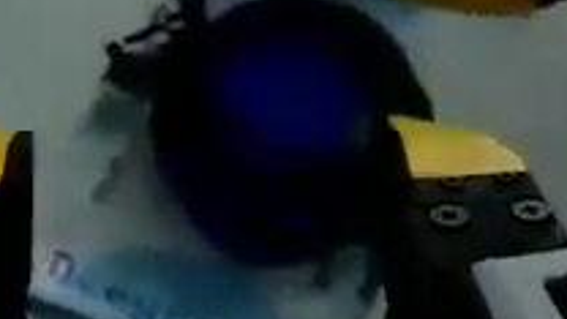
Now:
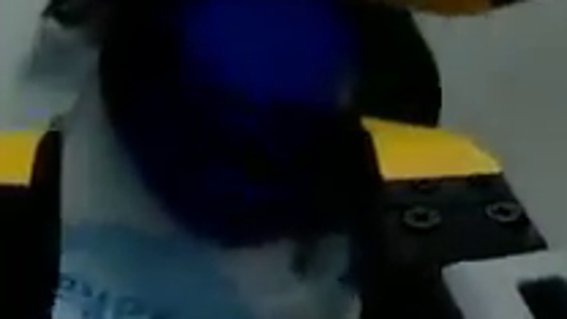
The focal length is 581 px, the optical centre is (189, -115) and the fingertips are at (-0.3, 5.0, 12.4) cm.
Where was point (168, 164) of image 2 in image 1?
[207, 198]
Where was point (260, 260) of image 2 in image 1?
[286, 278]
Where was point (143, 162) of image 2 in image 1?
[187, 198]
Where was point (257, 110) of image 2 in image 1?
[283, 153]
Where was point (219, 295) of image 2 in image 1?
[252, 307]
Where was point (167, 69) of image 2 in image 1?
[207, 121]
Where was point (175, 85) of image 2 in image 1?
[213, 134]
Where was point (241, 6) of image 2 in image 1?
[268, 70]
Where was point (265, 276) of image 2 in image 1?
[291, 291]
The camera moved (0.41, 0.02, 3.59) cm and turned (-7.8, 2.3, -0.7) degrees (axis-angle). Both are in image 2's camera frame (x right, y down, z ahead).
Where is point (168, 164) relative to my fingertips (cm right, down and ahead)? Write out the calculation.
Same point in image 1: (207, 198)
Lens distortion: too large to triangulate
Depth by eye ≈ 15.7 cm
Right of the camera ≈ -0.6 cm
Down from the camera ≈ 8.2 cm
Offset = (right, down, depth) − fingertips = (-0.6, 8.2, 15.7) − (-0.3, 5.0, 12.4) = (-0.3, 3.2, 3.3) cm
Between the fingers? no
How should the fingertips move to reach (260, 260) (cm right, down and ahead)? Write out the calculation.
Same point in image 1: (286, 278)
Lens distortion: too large to triangulate
Depth by eye ≈ 14.3 cm
Right of the camera ≈ 2.1 cm
Down from the camera ≈ 10.9 cm
Offset = (right, down, depth) − fingertips = (2.1, 10.9, 14.3) − (-0.3, 5.0, 12.4) = (2.4, 5.9, 1.9) cm
Between the fingers? no
